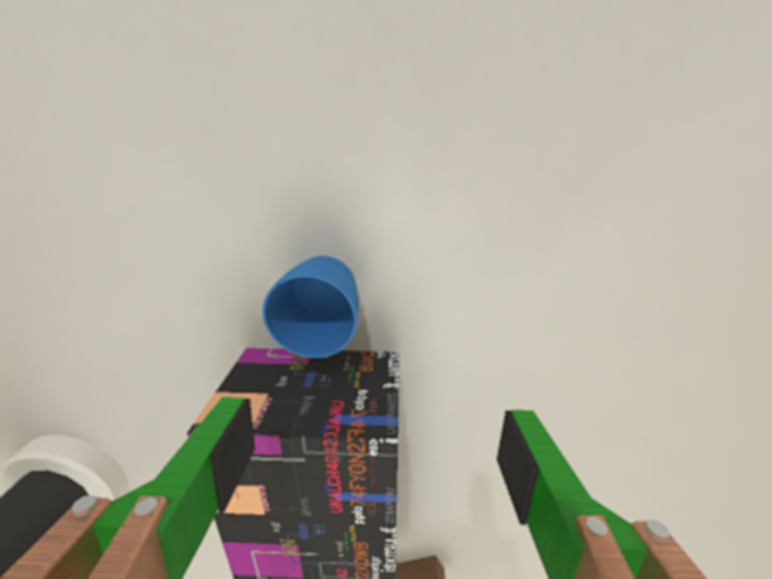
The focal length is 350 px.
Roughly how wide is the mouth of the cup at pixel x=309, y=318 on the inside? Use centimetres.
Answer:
5
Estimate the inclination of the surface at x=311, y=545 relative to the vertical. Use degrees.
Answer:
90
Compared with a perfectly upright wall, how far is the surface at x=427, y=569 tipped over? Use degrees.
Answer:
0
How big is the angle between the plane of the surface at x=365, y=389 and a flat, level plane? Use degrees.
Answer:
90
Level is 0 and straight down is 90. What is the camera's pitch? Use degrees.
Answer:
65
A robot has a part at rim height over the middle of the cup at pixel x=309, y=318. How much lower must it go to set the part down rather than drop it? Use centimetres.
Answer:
4
